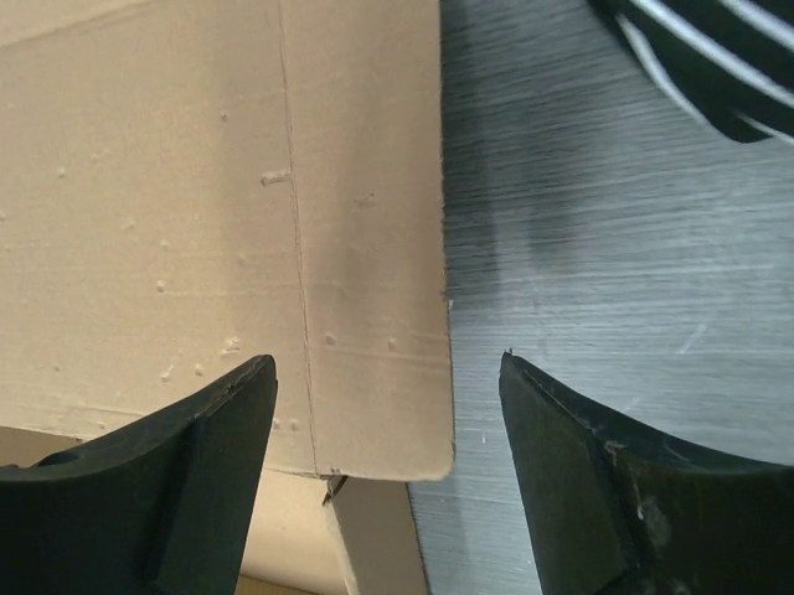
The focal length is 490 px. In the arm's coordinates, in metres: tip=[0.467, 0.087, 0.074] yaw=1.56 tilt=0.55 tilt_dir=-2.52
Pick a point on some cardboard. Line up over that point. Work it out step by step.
Cardboard: at (221, 180)
Where the gripper would land: (388, 353)
Error right in the picture ≈ -0.071 m
Error up in the picture ≈ 0.046 m
Picture right, in the arm's axes = (cos(yaw), sin(yaw)) = (cos(1.56), sin(1.56)) = (0.011, 1.000)
Picture up, in the arm's axes = (-sin(yaw), cos(yaw)) = (-1.000, 0.011)
Move = error right * picture right + error up * picture up = -0.071 * (0.011, 1.000) + 0.046 * (-1.000, 0.011) = (-0.047, -0.070) m
Target = tip + move = (0.467, 0.087) + (-0.047, -0.070) = (0.420, 0.017) m
Length of the move = sqrt((-0.047)^2 + (-0.070)^2) = 0.084 m
Lined up already (within 0.02 m)? 0.084 >= 0.02, so no
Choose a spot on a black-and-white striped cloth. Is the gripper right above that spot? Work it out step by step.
Black-and-white striped cloth: at (717, 55)
Where the gripper would land: (388, 353)
Error right in the picture ≈ 0.076 m
Error up in the picture ≈ 0.085 m
Picture right, in the arm's axes = (cos(yaw), sin(yaw)) = (cos(1.56), sin(1.56)) = (0.011, 1.000)
Picture up, in the arm's axes = (-sin(yaw), cos(yaw)) = (-1.000, 0.011)
Move = error right * picture right + error up * picture up = 0.076 * (0.011, 1.000) + 0.085 * (-1.000, 0.011) = (-0.084, 0.077) m
Target = tip + move = (0.467, 0.087) + (-0.084, 0.077) = (0.383, 0.164) m
Length of the move = sqrt((-0.084)^2 + 0.077^2) = 0.114 m
Lined up (within 0.02 m)? 0.114 >= 0.02, so no
